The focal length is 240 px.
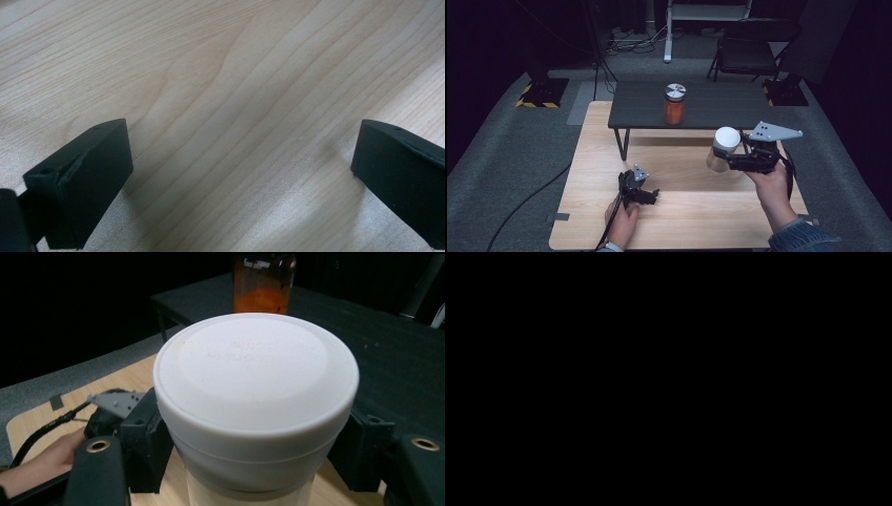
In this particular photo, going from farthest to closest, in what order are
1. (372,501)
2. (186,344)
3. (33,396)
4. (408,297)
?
(408,297), (33,396), (372,501), (186,344)

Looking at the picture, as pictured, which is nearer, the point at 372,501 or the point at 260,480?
the point at 260,480

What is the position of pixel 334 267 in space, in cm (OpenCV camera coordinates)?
(64.8, -64.9, 135.5)

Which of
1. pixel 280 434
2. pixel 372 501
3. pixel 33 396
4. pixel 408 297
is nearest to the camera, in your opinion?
pixel 280 434

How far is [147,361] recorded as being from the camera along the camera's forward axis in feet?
1.761

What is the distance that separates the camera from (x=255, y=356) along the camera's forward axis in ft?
0.229

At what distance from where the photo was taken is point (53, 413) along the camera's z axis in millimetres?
433

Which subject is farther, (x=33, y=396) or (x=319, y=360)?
(x=33, y=396)

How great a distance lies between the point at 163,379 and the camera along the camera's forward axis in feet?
0.211

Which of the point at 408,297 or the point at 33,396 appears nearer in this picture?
the point at 33,396

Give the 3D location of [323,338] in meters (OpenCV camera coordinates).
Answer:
(0.032, -0.013, 0.075)

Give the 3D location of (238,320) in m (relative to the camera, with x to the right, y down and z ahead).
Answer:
(0.006, -0.021, 0.084)

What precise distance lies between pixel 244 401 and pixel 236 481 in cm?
2.3

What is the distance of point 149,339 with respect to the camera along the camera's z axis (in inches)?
60.49

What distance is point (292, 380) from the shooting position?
0.062 meters

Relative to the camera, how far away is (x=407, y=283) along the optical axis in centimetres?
167.1

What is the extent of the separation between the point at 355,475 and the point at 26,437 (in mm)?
498

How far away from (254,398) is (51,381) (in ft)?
5.239

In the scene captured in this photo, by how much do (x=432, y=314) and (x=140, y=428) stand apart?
90.92 inches

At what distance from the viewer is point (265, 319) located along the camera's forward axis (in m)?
0.084

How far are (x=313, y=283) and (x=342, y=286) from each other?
345 millimetres

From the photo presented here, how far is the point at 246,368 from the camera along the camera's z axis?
6.6 cm
